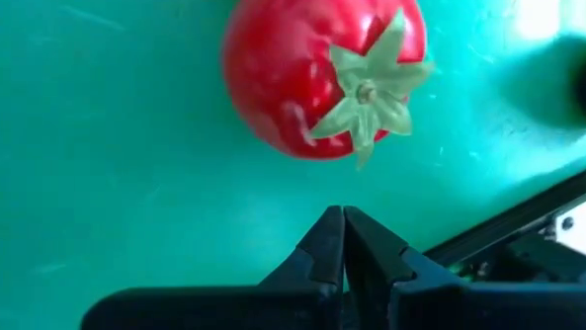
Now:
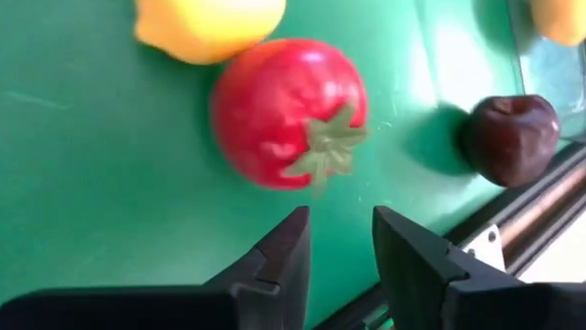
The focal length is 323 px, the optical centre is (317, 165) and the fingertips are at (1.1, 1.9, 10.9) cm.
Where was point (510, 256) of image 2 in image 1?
out of view
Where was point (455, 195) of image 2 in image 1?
[559, 152]
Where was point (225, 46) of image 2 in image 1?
out of view
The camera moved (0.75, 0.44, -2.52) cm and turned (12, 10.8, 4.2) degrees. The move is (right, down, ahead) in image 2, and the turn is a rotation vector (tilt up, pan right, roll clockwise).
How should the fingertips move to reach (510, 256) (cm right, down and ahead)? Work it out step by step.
In image 1: out of view, so can't triangulate
Depth by eye ≈ 29.5 cm
Right of the camera ≈ 17.8 cm
Down from the camera ≈ 8.4 cm
From the fingertips = (right, down, depth) − fingertips = (17.8, 8.4, 29.5) − (1.1, 1.9, 10.9) = (16.7, 6.5, 18.6) cm
Between the fingers? no
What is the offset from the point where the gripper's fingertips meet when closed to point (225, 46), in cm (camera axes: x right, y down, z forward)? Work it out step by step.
In image 1: out of view, so can't triangulate
Depth by eye ≈ 13.6 cm
Right of the camera = (x − centre x) × depth / focal length = (225 − 317) × 13.6 / 323 = -3.9 cm
Down from the camera = (y − centre y) × depth / focal length = (46 − 165) × 13.6 / 323 = -5.0 cm
From the fingertips = (right, down, depth) − fingertips = (-3.9, -5.0, 13.6) − (1.1, 1.9, 10.9) = (-5.0, -6.9, 2.7) cm
Between the fingers? no
